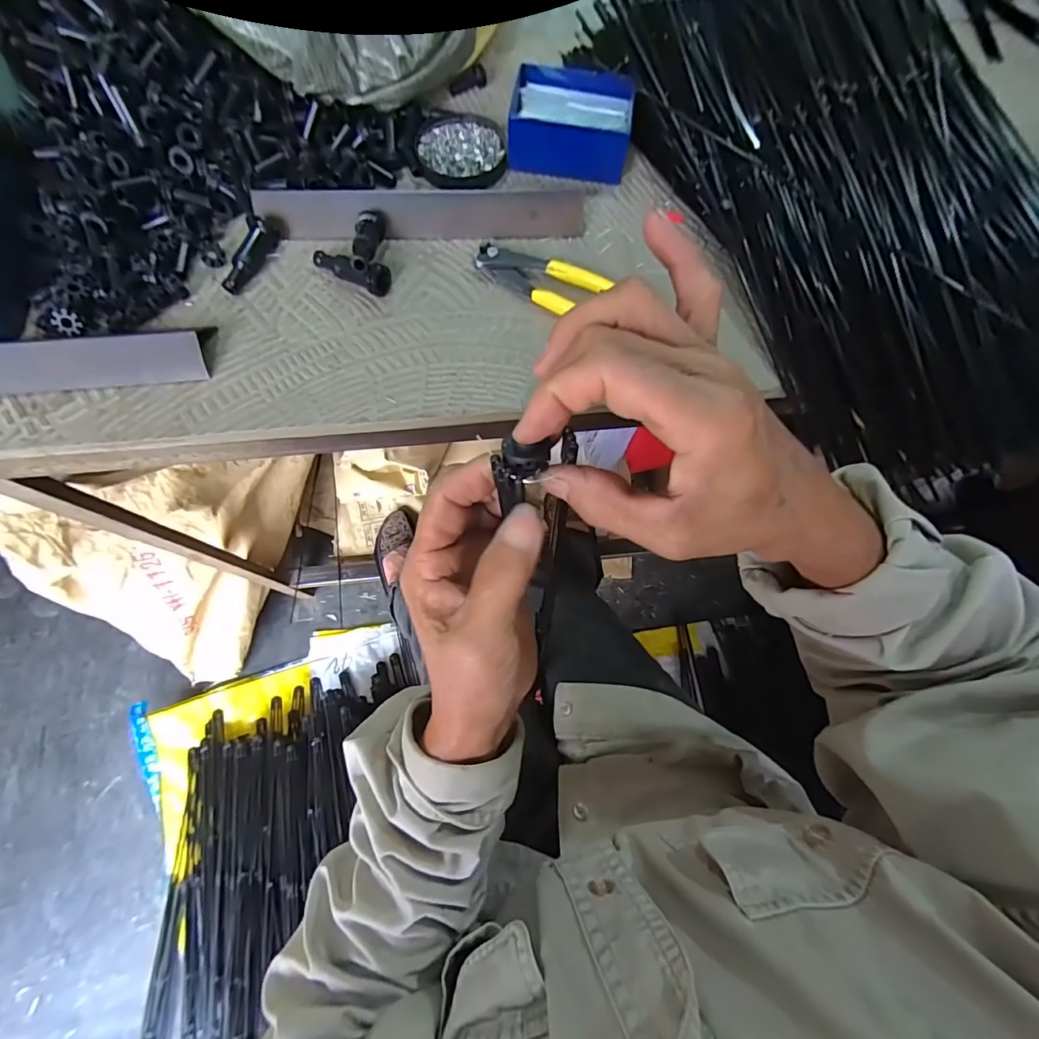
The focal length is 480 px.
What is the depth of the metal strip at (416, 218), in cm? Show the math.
Edges: (259, 214), (584, 212)
Physical span ≈ 28.5 cm
Span in the image = √((584 − 259)² + (214 − 212)²) = 325 px
Distance from the camera = focal length × physical span ÷ span in the image = 480 × 28.5 ÷ 325 = 42.1 cm
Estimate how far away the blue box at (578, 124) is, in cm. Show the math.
Edges: (507, 116), (631, 132)
Physical span ≈ 11.7 cm
Span in the image = √((631 − 507)² + (132 − 116)²) = 125 px
Distance from the camera = focal length × physical span ÷ span in the image = 480 × 11.7 ÷ 125 = 44.9 cm
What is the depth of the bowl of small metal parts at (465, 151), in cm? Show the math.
Edges: (413, 151), (505, 151)
Physical span ≈ 8.8 cm
Span in the image = 505 − 413 = 92 px
Distance from the camera = focal length × physical span ÷ span in the image = 480 × 8.8 ÷ 92 = 45.9 cm
